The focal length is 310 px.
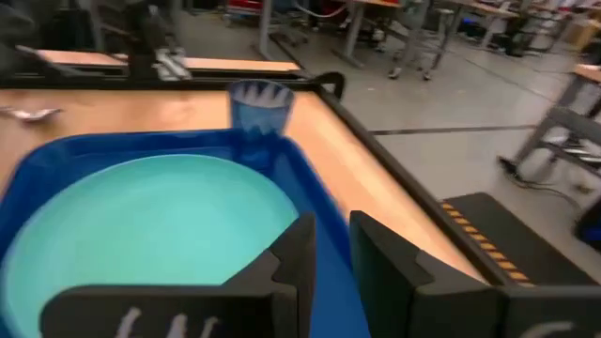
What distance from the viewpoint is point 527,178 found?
2.31 metres

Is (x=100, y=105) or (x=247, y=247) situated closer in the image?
(x=247, y=247)

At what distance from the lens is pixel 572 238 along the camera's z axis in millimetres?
1842

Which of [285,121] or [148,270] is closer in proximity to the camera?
[148,270]

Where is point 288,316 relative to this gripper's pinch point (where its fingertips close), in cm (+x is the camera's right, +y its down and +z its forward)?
(-1.3, 0.4, -6.2)

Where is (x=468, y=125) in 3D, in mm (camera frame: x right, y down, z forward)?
(1574, -426, 2855)

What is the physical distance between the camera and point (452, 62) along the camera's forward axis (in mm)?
4697

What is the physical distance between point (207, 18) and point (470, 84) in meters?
3.52

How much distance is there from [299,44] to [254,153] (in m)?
3.78

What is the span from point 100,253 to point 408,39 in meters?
3.73

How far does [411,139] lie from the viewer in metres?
2.45

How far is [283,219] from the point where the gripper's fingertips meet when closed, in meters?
0.23

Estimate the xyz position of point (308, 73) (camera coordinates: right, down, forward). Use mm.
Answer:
(17, -236, 742)

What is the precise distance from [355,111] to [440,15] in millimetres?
1992

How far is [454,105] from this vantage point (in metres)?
3.21

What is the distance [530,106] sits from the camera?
3.69 meters

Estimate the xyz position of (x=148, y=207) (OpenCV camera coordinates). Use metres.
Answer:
(-0.171, 0.041, 0.339)

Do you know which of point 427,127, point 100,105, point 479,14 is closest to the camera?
point 100,105

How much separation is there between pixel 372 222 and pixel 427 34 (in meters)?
4.22

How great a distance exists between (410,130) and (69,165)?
8.206 ft

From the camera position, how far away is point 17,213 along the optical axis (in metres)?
0.30

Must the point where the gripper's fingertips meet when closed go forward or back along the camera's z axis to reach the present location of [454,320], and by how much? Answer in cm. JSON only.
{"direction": "back", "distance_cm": 6.4}

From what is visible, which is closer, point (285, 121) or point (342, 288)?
point (342, 288)

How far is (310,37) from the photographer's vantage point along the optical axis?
13.574ft

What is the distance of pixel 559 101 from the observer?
7.059ft

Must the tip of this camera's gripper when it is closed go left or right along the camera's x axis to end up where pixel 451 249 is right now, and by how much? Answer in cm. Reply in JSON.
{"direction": "right", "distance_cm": 18.3}

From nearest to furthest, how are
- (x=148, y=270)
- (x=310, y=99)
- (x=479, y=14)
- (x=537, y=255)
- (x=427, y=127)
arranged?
(x=148, y=270)
(x=310, y=99)
(x=537, y=255)
(x=427, y=127)
(x=479, y=14)
